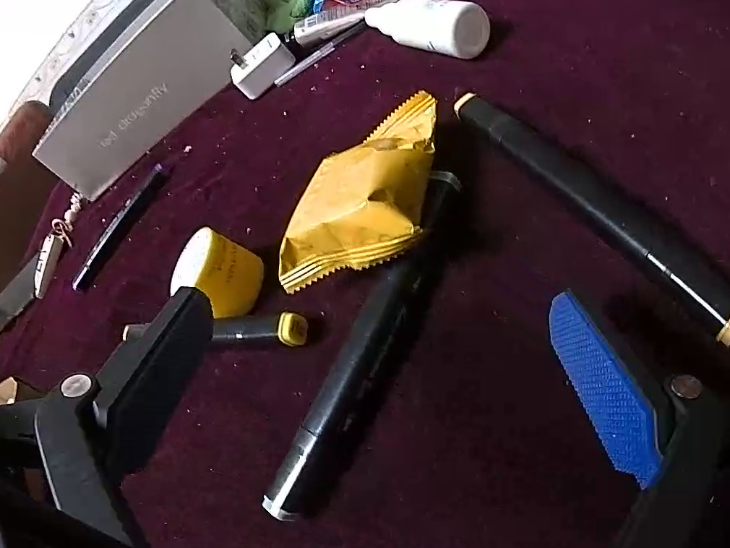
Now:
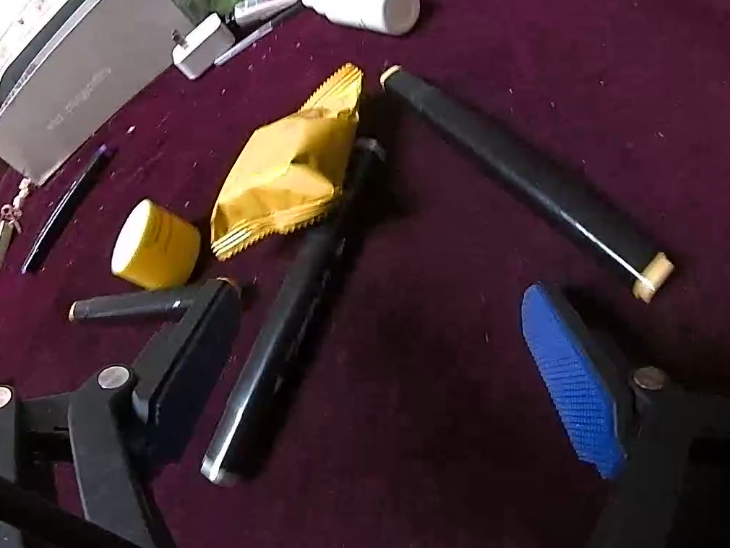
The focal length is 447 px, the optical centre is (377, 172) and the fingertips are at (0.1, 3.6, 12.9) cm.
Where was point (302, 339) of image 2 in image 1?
[375, 377]
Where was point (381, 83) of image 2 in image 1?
[455, 111]
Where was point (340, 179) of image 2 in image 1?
[418, 215]
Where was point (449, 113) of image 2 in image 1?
[529, 146]
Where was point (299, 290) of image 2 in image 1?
[373, 328]
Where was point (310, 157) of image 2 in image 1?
[387, 192]
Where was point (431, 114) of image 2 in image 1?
[511, 147]
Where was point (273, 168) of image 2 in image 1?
[347, 202]
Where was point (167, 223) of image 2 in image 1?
[230, 251]
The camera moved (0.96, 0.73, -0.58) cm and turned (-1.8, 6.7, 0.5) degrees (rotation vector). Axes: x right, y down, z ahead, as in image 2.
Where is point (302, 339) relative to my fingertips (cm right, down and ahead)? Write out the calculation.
Match in image 1: (375, 377)
Lens distortion: too large to triangulate
Estimated depth ≈ 15.5 cm
Right of the camera ≈ -2.8 cm
Down from the camera ≈ 6.1 cm
From the fingertips = (right, down, depth) - fingertips = (-2.8, 6.1, 15.5) - (0.1, 3.6, 12.9) = (-2.9, 2.5, 2.6) cm
Would closing now pinch that exact spot? no
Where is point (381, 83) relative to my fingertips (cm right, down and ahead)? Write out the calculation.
Match in image 1: (455, 111)
Lens distortion: small
Corrected for the turn = (455, 111) rotated by (1.8, -6.7, -0.5) degrees = (402, 97)
Shift in x = 402 - 381 = 21 px
Pixels from centre = 402 - 377 = 25 px
Depth = (focal length * move right - pixels from centre * move ahead) / shift = (447 * 0.96 - 25 * (-0.58)) / 21 = (429.12 - (-14.5)) / 21 = 443.62 / 21 = 21.1 cm
Right of the camera = (x - centre x) * depth / focal length = (381 - 377) * 21.1 / 447 = 0.2 cm
Down from the camera = (y - centre y) * depth / focal length = (83 - 172) * 21.1 / 447 = -4.2 cm
From the fingertips = (right, down, depth) - fingertips = (0.2, -4.2, 21.1) - (0.1, 3.6, 12.9) = (0.1, -7.8, 8.2) cm
Would closing now pinch that exact spot? no
